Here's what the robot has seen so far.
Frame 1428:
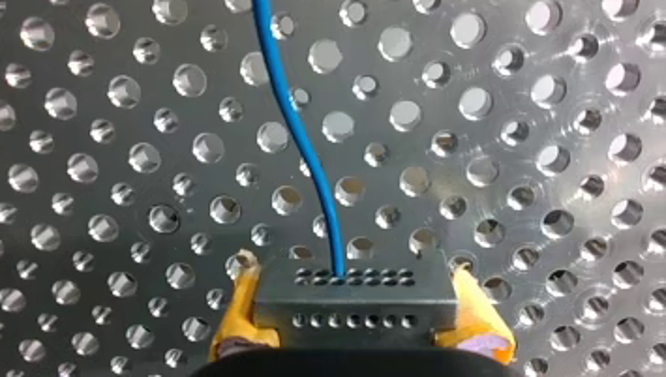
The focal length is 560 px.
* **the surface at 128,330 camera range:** 7.6 in
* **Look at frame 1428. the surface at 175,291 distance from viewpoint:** 7.4 in
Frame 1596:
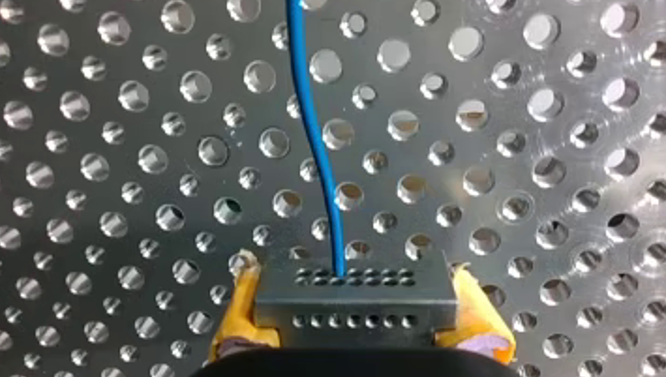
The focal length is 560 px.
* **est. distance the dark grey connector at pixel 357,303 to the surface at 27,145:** 5.3 in
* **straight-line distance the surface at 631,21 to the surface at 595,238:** 2.5 in
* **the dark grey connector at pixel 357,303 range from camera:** 4.3 in
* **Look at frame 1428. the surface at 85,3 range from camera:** 6.4 in
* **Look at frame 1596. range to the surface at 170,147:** 7.1 in
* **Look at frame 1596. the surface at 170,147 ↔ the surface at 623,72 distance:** 5.3 in
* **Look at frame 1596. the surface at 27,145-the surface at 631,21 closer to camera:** the surface at 631,21
